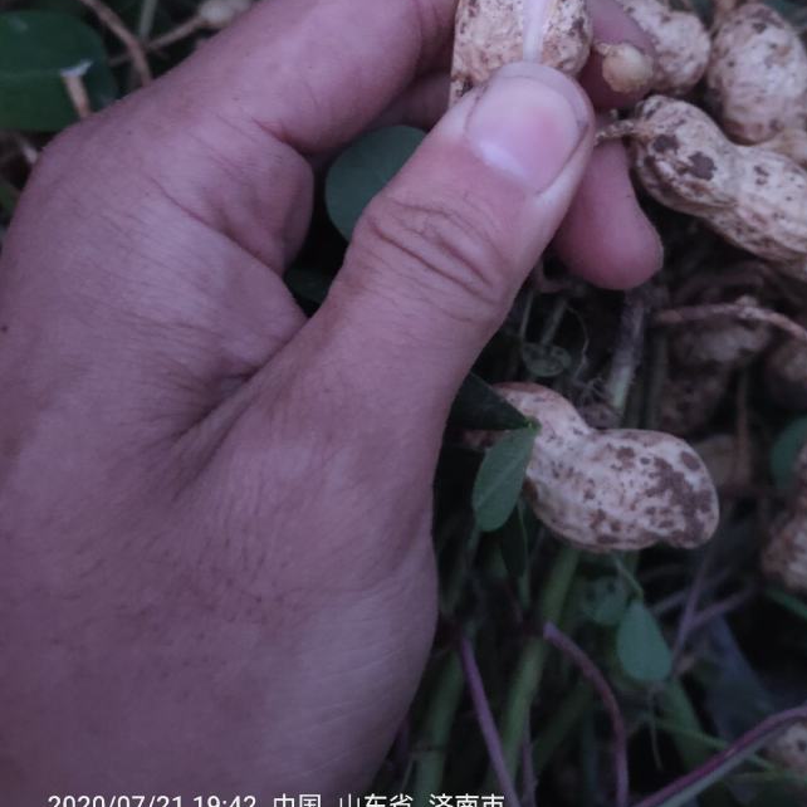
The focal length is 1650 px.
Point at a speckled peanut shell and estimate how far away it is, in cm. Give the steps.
Position in the image: (611, 480)
Endpoints: (497, 389), (714, 531)
Size in pixels = √((714 − 497)² + (531 − 389)²) = 259 px
Physical size ≈ 3.6 cm
Depth = focal length × physical size / size in pixels = 1650 × 3.6 / 259 = 22.9 cm
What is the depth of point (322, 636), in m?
0.21
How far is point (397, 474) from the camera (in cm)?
20.8
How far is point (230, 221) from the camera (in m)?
0.23
